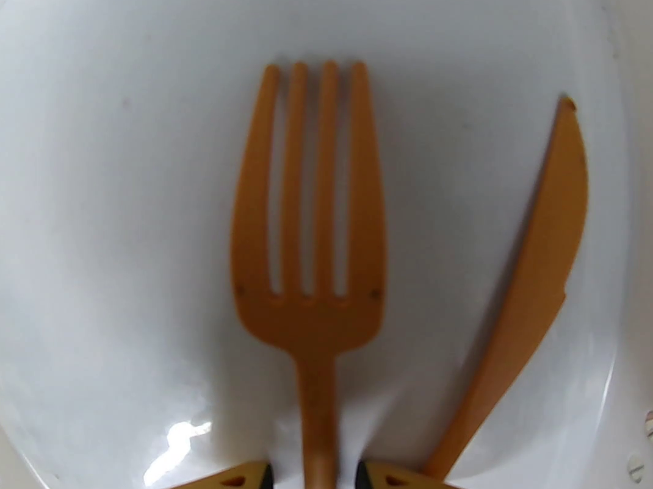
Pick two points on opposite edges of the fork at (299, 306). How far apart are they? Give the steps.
Physical span ≈ 2.6 cm
Edge pixels: (237, 306), (383, 306)
Apparent span = 383 − 237 = 146 px
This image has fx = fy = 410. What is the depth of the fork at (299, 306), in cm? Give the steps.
Depth = focal length × physical span ÷ apparent span = 410 × 2.6 ÷ 146 = 7.3 cm
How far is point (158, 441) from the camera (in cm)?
8.9
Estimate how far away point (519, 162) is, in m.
0.065
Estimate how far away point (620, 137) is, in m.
0.060
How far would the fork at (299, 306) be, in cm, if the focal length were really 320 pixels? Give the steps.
Depth = focal length × physical span ÷ apparent span = 320 × 2.6 ÷ 146 = 5.7 cm
